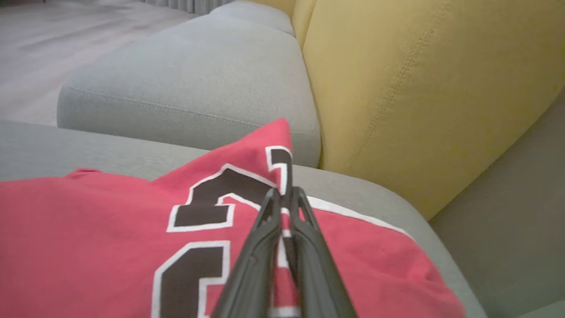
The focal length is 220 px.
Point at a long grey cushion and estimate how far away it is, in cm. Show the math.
Location: (206, 81)
Endpoints: (93, 64), (312, 98)
Span in the image = √((312 − 93)² + (98 − 64)²) = 222 px
Real span ≈ 50.2 cm
Distance from the camera = focal length × real span / span in the image = 220 × 50.2 / 222 = 49.7 cm
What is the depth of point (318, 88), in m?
0.68
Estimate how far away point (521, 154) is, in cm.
37.0
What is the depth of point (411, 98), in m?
0.33
